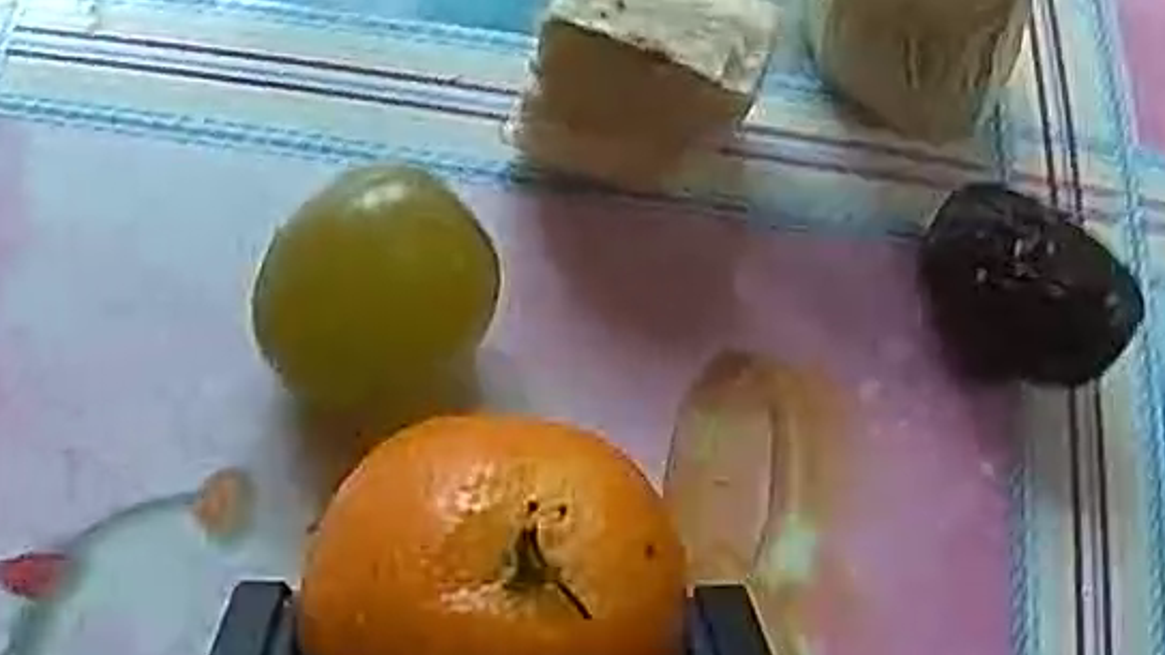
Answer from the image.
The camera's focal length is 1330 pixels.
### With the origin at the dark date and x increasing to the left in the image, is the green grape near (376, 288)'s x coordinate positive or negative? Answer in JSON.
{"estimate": "positive"}

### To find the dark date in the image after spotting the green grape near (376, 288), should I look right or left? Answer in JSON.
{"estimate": "right"}

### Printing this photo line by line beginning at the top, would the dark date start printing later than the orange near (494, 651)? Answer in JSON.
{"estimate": "no"}

